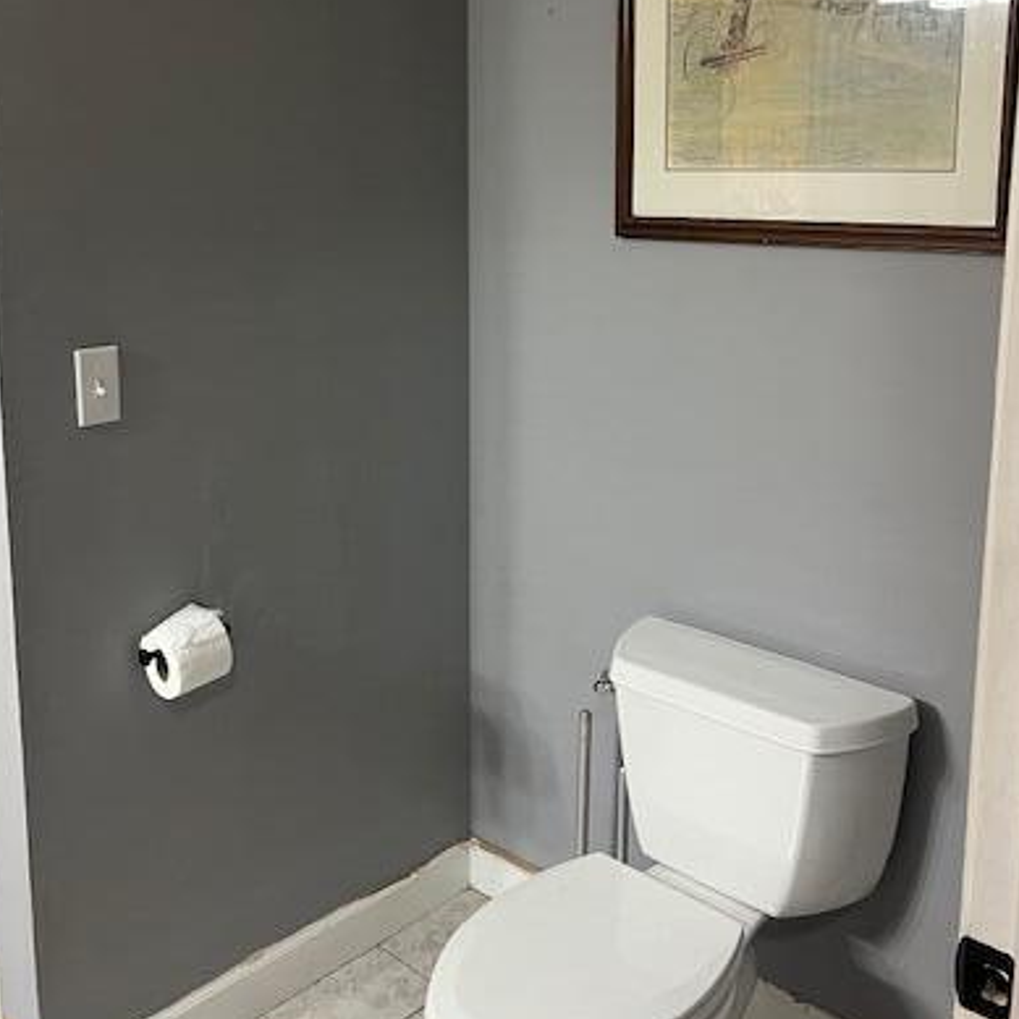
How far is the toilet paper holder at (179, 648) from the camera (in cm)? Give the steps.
Edges: (137, 648), (233, 648)
Physical size ~ 14.7 cm
Size in pixels = 233 - 137 = 96 px
Focal length ~ 1280 px
Depth = focal length * physical size / size in pixels = 1280 * 14.7 / 96 = 196.0 cm
